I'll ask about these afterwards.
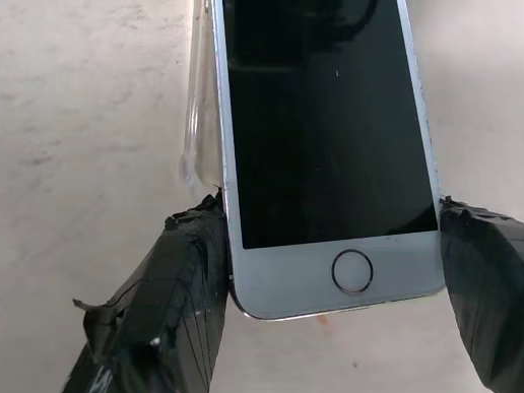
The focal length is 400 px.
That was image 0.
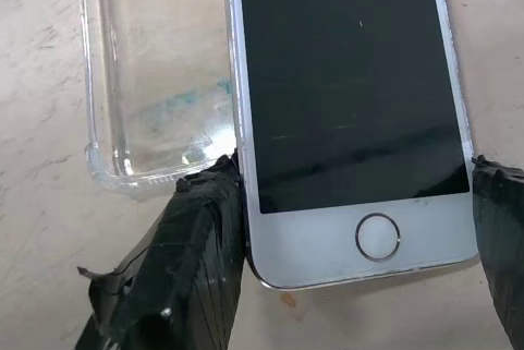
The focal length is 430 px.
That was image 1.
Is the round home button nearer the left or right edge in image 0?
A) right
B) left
A)
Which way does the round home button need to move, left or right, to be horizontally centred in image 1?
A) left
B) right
A)
